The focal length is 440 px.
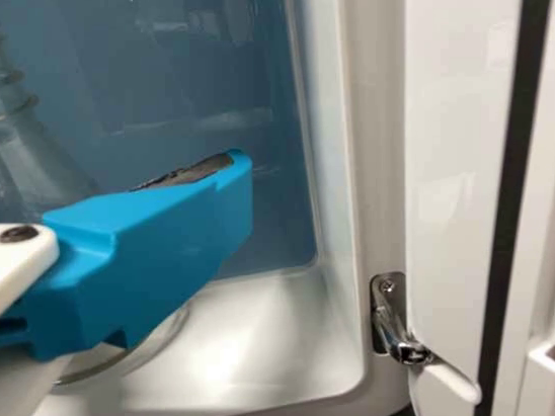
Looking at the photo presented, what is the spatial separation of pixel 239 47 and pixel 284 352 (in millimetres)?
134

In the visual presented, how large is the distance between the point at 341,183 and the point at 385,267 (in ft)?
0.098

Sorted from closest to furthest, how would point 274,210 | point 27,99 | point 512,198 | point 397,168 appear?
point 512,198
point 397,168
point 27,99
point 274,210

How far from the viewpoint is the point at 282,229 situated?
23.3 cm

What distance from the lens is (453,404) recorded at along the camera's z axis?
130 millimetres

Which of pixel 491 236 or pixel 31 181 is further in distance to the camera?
pixel 31 181

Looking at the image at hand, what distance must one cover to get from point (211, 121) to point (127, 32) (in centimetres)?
5.0

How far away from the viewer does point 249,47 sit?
0.645ft

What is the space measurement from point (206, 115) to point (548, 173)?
15.4cm

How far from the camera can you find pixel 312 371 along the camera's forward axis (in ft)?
0.572

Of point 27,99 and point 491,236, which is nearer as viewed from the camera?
point 491,236

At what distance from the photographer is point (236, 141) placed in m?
0.213

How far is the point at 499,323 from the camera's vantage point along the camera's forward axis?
0.104 metres

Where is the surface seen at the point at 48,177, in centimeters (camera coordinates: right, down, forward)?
(-8.7, -1.1, 17.0)

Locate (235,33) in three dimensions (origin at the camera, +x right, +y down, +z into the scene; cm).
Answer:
(-1.8, -7.5, 19.4)

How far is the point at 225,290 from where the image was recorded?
22.9 centimetres

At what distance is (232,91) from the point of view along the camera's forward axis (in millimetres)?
204

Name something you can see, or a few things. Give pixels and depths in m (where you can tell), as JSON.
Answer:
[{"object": "hinge latch", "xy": [398, 330], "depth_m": 0.141}, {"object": "clear glass flask", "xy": [8, 112]}]
